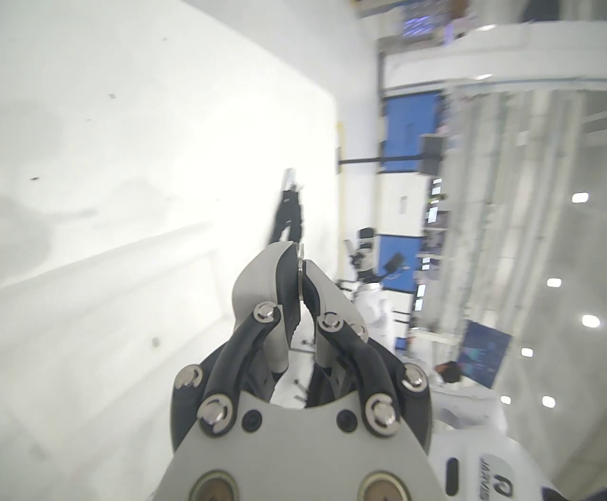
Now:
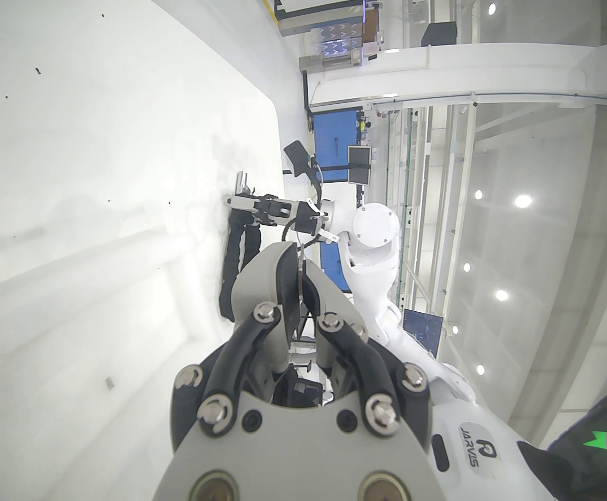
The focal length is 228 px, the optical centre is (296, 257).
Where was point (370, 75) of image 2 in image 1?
[456, 55]
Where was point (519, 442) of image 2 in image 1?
[544, 488]
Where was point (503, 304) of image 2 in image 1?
[590, 331]
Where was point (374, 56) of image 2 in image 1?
[463, 34]
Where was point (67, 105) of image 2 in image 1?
[136, 124]
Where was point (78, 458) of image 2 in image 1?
[124, 394]
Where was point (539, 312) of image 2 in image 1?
out of view
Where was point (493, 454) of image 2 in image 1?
[508, 493]
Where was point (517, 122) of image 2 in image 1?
out of view
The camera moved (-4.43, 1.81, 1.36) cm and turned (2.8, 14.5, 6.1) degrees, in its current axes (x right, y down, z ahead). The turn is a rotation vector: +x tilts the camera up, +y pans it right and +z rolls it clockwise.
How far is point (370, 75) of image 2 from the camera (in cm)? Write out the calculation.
Same point in image 1: (456, 55)
Lens distortion: too large to triangulate
Depth by eye ≈ 307.4 cm
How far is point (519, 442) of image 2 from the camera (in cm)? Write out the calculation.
Same point in image 1: (544, 488)
Lens distortion: too large to triangulate
Depth by eye ≈ 37.0 cm
